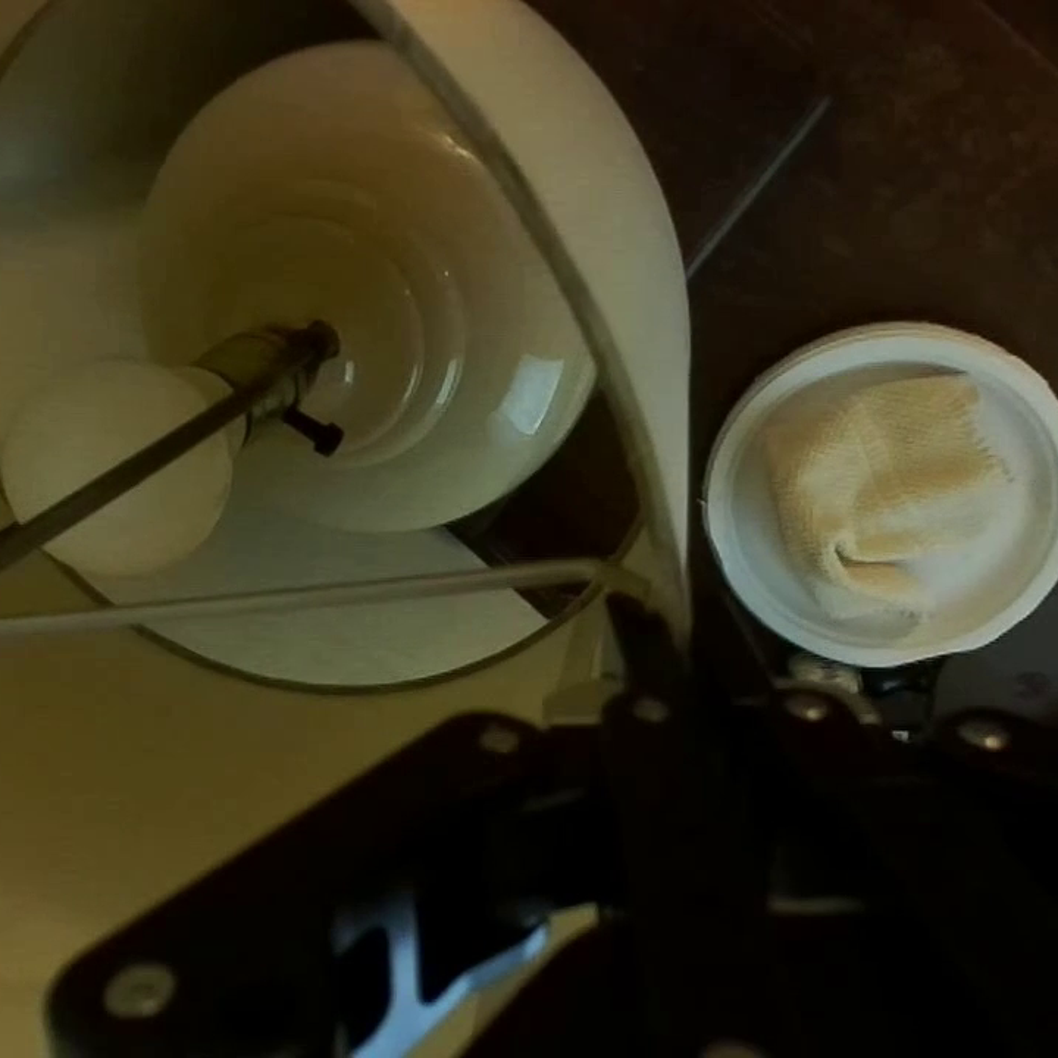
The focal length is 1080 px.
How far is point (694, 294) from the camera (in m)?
0.772
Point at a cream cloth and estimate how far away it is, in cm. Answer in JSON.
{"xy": [892, 487], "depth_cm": 74.7}
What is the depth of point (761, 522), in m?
0.776
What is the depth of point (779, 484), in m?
0.740
